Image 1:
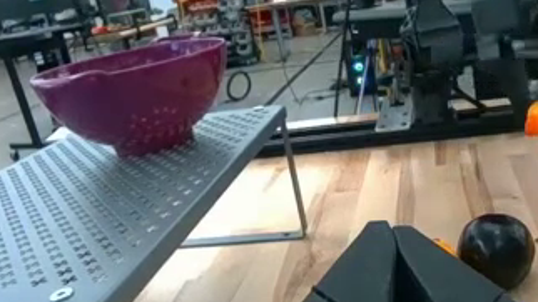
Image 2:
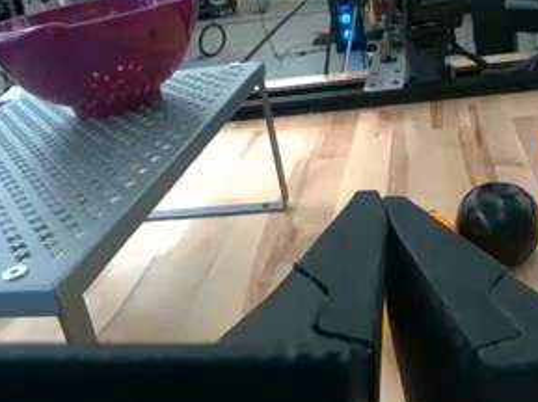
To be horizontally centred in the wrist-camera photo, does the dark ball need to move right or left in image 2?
left
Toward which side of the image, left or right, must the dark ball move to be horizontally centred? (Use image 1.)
left
